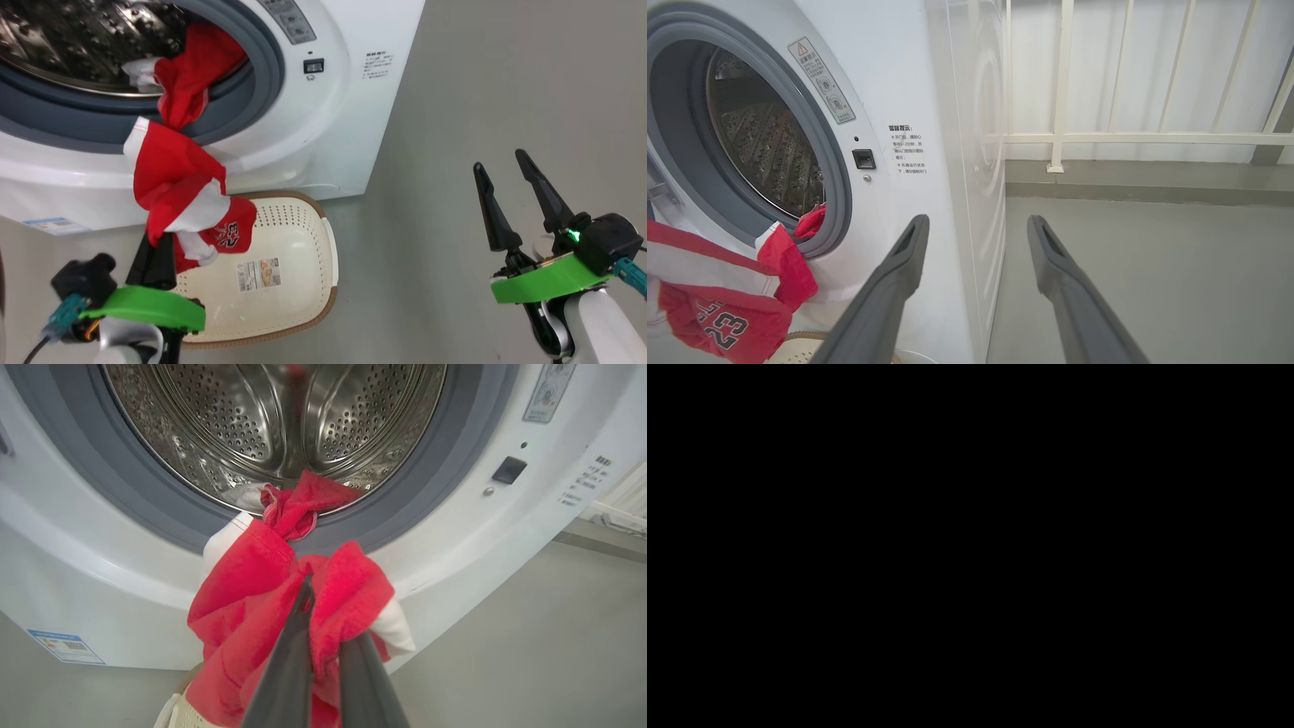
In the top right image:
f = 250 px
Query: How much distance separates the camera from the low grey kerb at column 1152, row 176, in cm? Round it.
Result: It's about 106 cm away.
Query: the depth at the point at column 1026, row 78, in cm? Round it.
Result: The depth is 111 cm.
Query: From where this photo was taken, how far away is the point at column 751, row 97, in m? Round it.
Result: 0.53 m or so.
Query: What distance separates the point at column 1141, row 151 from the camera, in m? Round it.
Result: Maybe 1.18 m.
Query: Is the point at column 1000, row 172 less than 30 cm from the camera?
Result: no
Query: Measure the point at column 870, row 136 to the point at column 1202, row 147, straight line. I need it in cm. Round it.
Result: About 147 cm.
